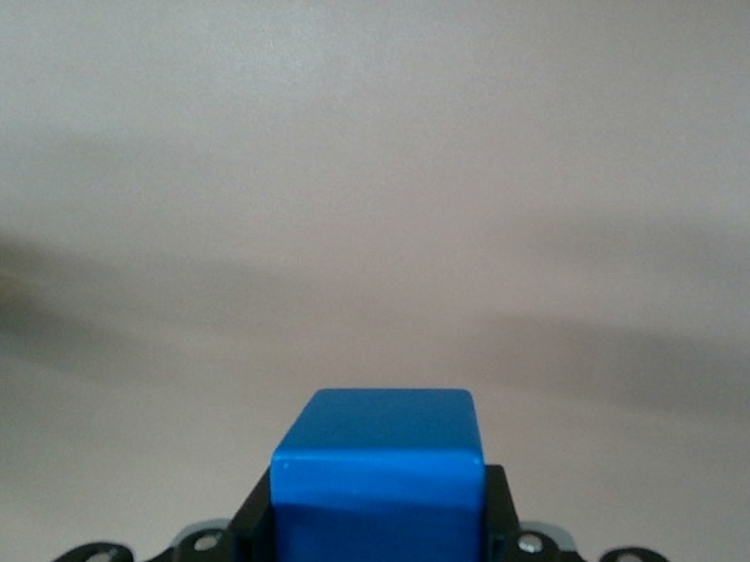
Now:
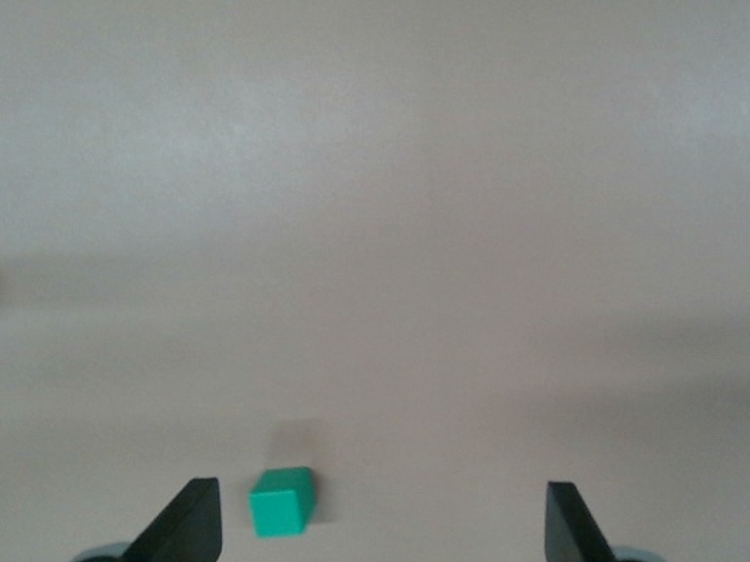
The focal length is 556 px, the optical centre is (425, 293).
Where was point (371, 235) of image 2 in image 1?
[511, 386]
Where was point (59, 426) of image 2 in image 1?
[90, 492]
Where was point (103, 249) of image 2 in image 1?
[171, 319]
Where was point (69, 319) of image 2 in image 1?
[117, 386]
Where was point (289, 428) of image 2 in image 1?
hidden
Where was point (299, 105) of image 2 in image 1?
[460, 206]
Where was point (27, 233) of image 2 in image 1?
[81, 278]
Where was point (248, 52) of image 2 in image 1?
[407, 121]
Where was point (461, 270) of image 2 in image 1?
[613, 453]
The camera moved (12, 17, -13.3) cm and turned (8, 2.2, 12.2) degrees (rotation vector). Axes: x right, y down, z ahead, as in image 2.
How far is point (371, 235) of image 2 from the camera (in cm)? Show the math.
Same point in image 1: (511, 386)
Lens distortion: small
Without the rotation = (511, 386) rotated by (-8, -2.2, -12.2) degrees = (518, 448)
Shift in y = 448 - 235 = 213 px
Pixels from centre = 448 - 293 = 155 px
Depth = (focal length * move down - pixels from centre * move ahead) / shift = (556 * 17 - 155 * (-13.3)) / 213 = (9452 - (-2061.5)) / 213 = 11513.5 / 213 = 54.1 cm
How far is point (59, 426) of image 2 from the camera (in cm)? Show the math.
Same point in image 1: (90, 492)
Lens distortion: small
Without the rotation = (90, 492) rotated by (-8, -2.2, -12.2) degrees = (98, 668)
Shift in y = 668 - 426 = 242 px
Pixels from centre = 668 - 293 = 375 px
Depth = (focal length * move down - pixels from centre * move ahead) / shift = (556 * 17 - 375 * (-13.3)) / 242 = (9452 - (-4987.5)) / 242 = 14439.5 / 242 = 59.7 cm
